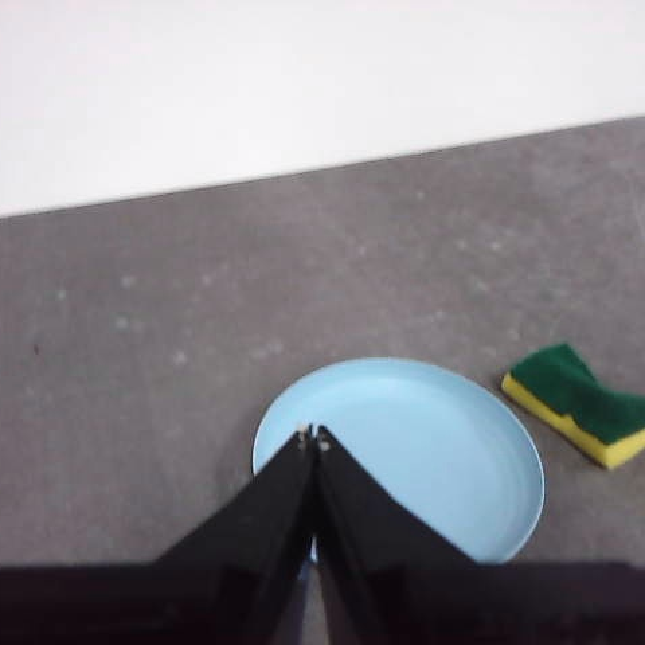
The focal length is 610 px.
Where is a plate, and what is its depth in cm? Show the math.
Position in the image: (410, 450)
Edges: (281, 394), (544, 497)
Apparent size = √((544 − 281)² + (497 − 394)²) = 282 px
True size ≈ 20.0 cm
Distance from the camera = focal length × true size ÷ apparent size = 610 × 20.0 ÷ 282 = 43.3 cm
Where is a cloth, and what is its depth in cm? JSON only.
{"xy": [585, 405], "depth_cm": 46.7}
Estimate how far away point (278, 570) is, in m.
0.086
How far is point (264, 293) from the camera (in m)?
0.629
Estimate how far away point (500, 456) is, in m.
0.453
